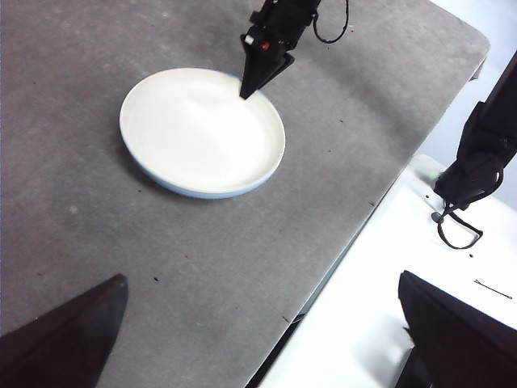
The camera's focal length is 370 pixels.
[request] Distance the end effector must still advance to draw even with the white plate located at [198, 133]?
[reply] Around 415 mm forward.
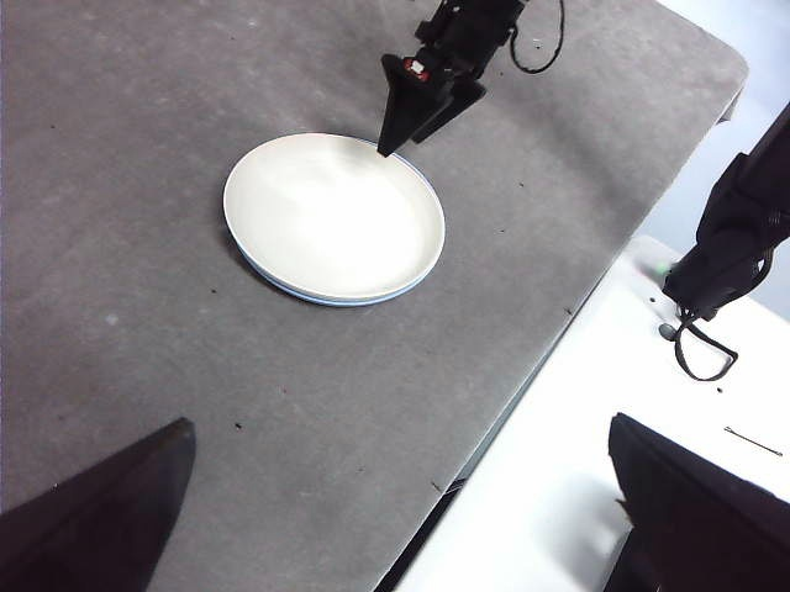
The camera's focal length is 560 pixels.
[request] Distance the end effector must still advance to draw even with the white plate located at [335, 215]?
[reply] Around 425 mm forward.
